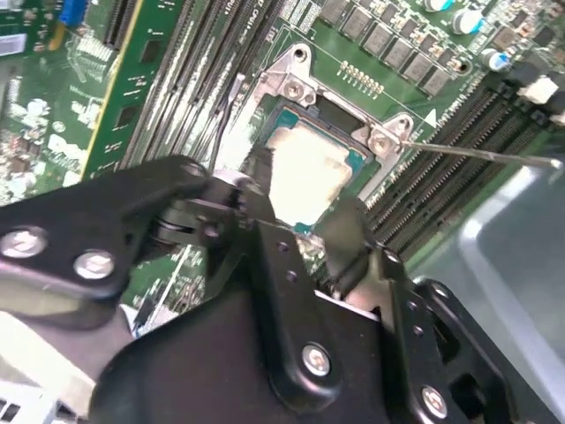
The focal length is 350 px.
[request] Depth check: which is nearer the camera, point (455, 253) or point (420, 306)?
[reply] Point (420, 306)
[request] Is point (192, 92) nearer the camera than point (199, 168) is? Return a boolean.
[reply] False
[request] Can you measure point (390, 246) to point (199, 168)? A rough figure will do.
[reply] 12 cm
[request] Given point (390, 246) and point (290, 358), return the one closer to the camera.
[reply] Point (290, 358)
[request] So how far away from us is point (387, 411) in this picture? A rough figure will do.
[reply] 7 cm
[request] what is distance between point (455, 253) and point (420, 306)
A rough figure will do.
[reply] 10 cm
